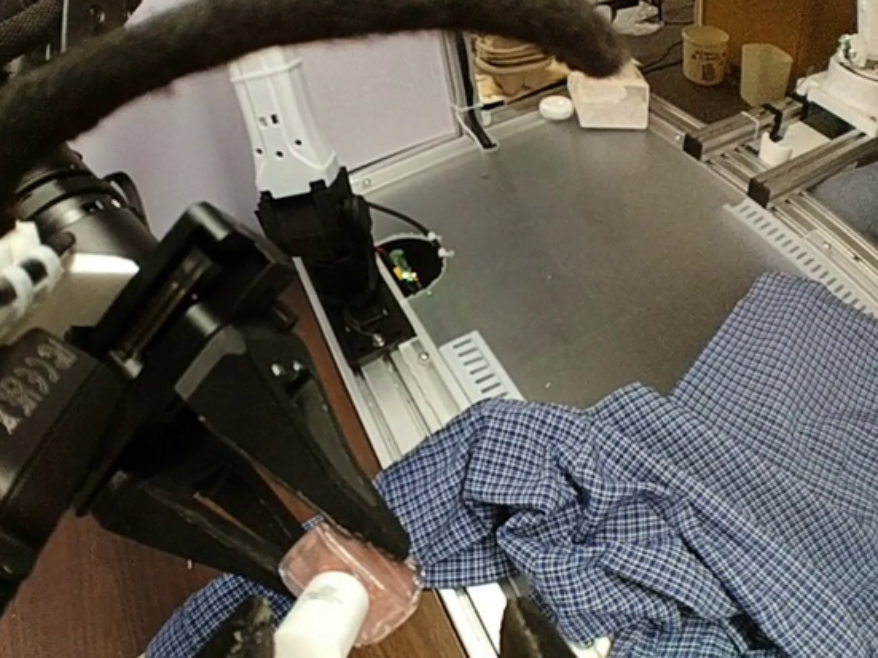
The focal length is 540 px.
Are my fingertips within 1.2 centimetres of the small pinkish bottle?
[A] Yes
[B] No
B

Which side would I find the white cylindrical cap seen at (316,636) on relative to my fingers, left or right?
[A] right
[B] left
B

